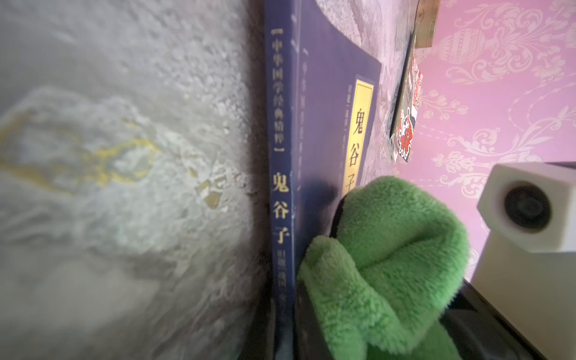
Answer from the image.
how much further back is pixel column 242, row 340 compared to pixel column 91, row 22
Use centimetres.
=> 5.2
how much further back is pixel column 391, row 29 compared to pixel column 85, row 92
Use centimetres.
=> 21.4
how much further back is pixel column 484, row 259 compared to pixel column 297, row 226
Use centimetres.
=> 3.4
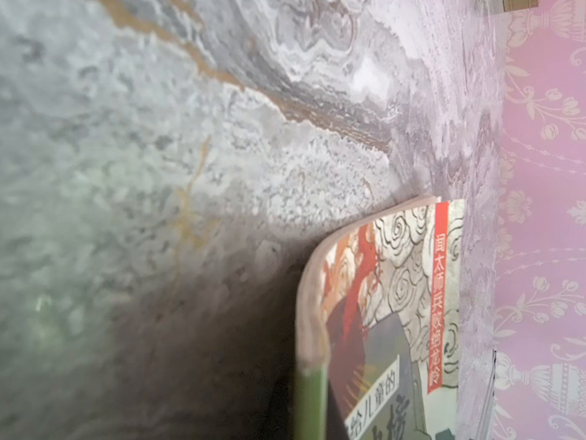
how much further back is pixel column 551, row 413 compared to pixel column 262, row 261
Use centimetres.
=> 53.9
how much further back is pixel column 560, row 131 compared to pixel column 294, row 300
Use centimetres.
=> 45.0
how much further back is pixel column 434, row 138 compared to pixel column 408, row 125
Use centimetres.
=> 4.1
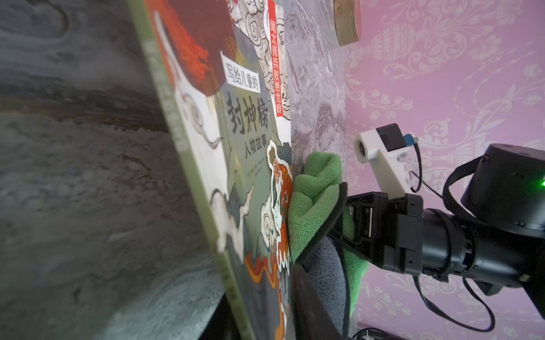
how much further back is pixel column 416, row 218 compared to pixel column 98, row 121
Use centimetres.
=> 9.2
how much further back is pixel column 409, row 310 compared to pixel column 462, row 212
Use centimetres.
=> 37.0
